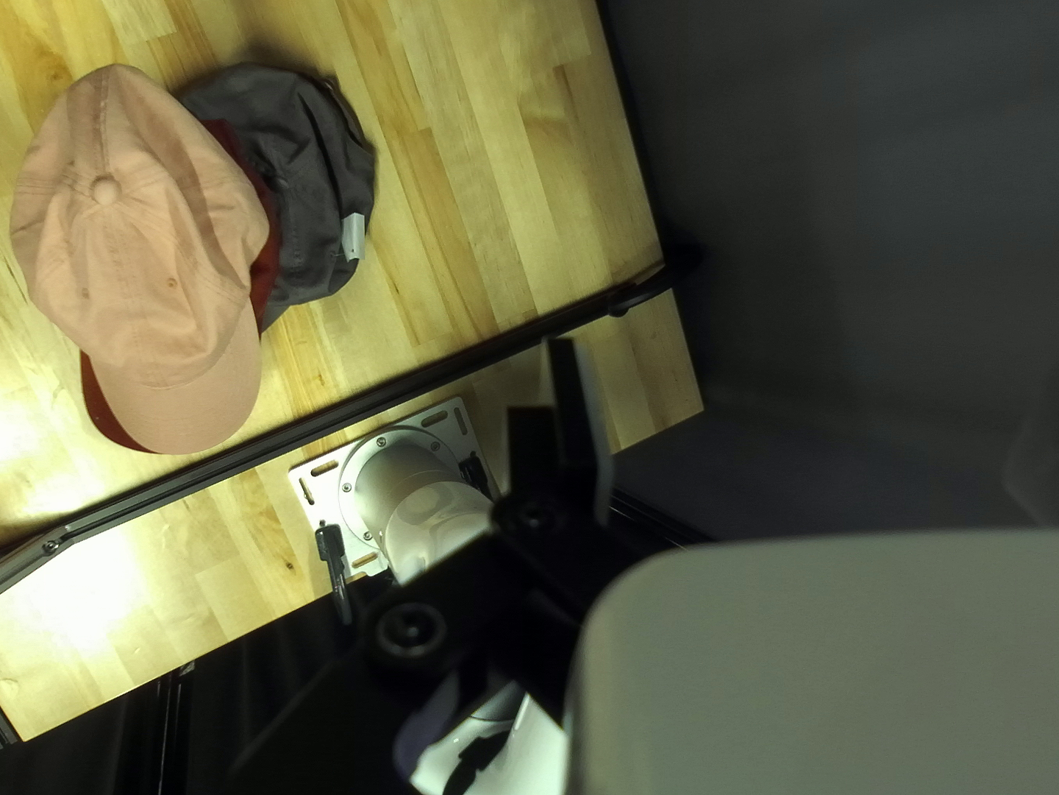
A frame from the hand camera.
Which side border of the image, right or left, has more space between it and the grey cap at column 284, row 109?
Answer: Right
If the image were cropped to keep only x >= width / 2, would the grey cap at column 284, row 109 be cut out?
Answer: Yes
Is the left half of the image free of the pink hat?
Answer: No
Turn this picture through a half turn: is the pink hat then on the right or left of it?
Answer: Right
